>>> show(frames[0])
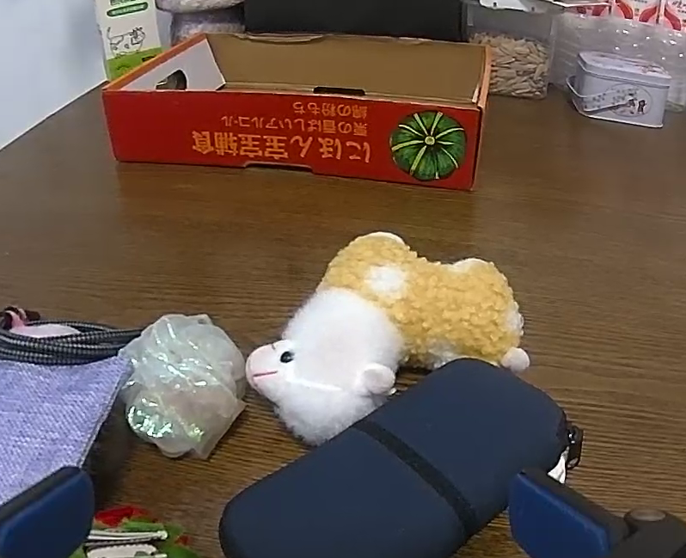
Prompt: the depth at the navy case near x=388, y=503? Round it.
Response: 22 cm

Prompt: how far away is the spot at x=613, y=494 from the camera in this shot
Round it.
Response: 26 cm

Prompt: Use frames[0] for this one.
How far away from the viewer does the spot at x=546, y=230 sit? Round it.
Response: 46 cm

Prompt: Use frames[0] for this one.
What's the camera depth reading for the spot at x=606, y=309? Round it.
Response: 38 cm

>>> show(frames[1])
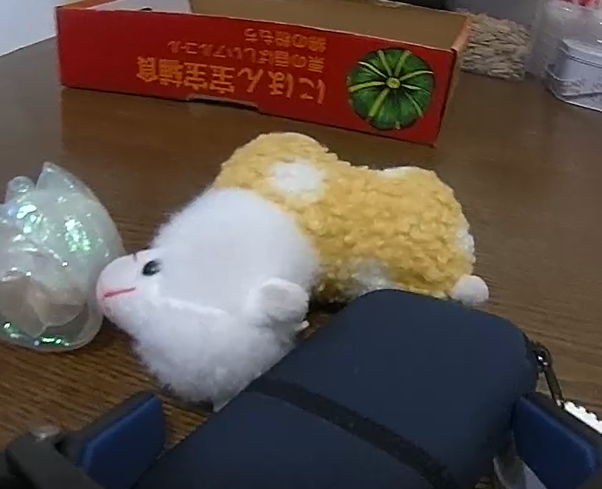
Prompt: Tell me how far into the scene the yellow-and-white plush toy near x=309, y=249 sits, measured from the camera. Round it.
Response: 18 cm

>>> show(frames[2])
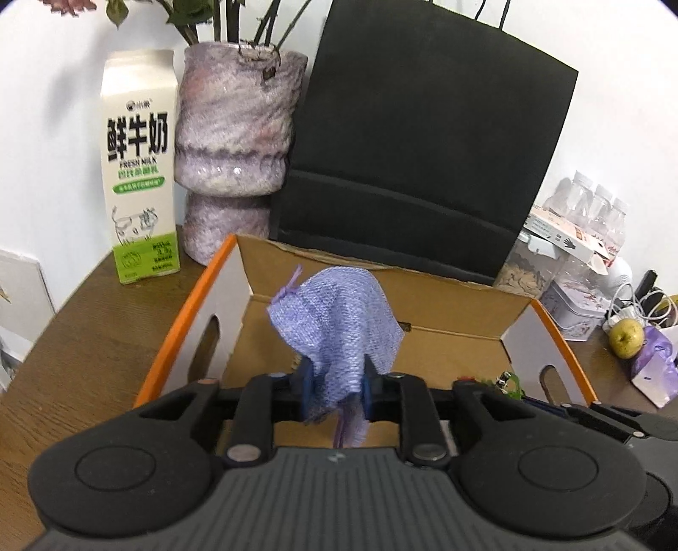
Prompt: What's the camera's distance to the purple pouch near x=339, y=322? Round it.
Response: 15 cm

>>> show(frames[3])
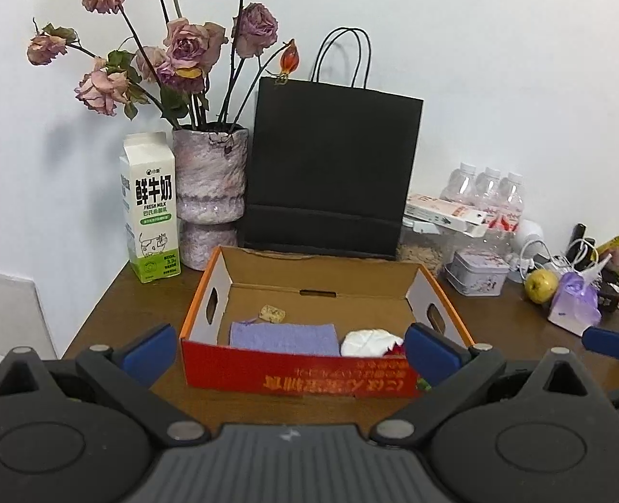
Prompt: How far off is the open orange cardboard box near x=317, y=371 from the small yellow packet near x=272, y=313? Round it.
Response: 16 cm

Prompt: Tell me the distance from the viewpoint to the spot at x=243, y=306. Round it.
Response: 52 cm

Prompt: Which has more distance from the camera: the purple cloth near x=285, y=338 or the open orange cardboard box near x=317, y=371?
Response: the purple cloth

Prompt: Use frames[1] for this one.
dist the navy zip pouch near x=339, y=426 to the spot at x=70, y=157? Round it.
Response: 29 cm

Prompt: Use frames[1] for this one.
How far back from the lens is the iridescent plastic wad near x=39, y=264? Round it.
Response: 17 cm

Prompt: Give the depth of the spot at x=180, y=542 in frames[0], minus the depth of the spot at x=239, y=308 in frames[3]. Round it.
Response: -29 cm

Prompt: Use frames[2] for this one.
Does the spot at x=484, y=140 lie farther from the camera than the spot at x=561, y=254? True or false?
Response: false

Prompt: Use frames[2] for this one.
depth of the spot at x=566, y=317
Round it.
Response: 37 cm

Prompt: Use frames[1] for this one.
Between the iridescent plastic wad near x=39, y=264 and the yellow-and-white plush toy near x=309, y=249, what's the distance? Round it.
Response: 9 cm

